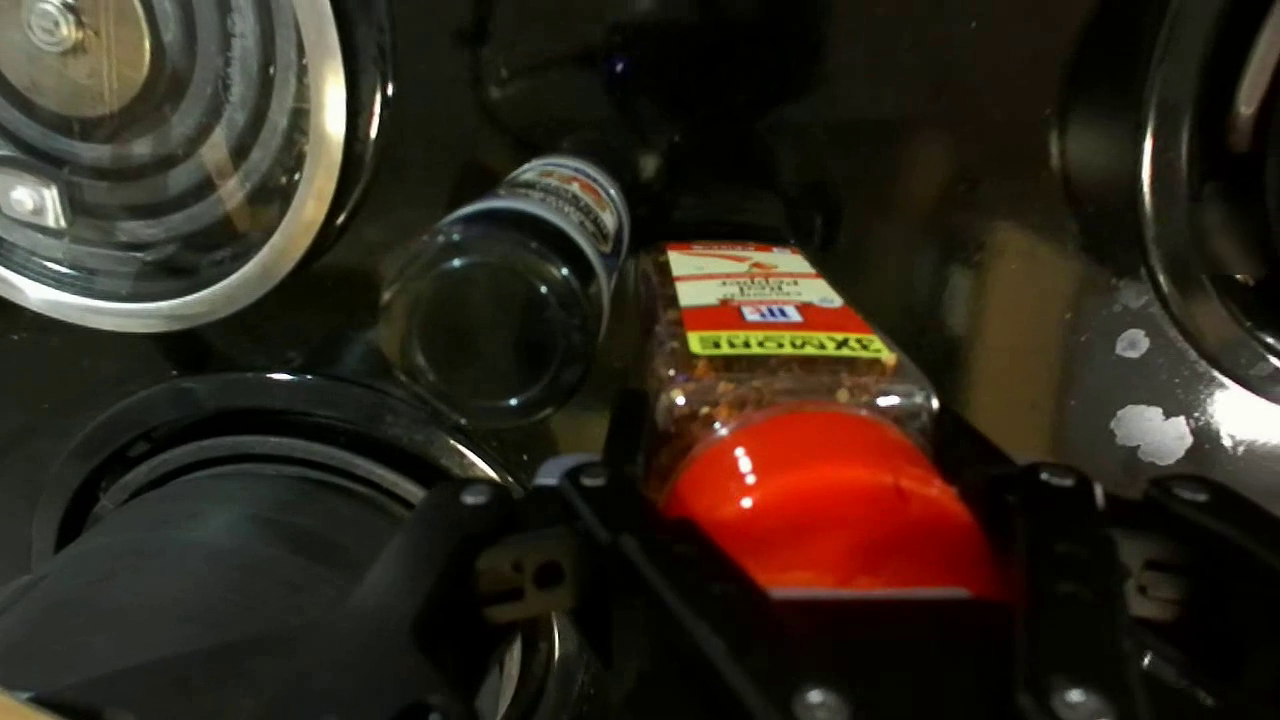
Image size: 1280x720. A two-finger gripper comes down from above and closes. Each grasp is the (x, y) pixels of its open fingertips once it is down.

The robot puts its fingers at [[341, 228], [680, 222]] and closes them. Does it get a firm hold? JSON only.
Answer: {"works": true}

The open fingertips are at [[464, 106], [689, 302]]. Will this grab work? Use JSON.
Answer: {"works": false, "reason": "slips"}

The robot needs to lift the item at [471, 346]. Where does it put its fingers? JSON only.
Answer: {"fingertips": [[399, 203], [628, 374]]}

